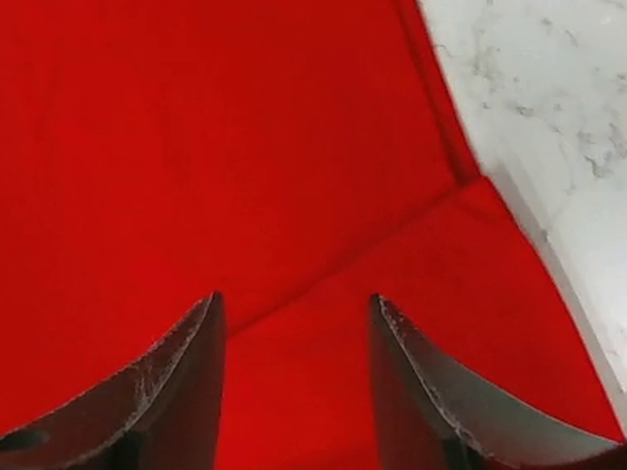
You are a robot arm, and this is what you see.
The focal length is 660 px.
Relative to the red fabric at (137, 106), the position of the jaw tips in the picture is lower.
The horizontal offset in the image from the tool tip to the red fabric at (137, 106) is 7.7 cm left.
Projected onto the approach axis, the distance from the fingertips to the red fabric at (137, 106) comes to 16.9 cm.
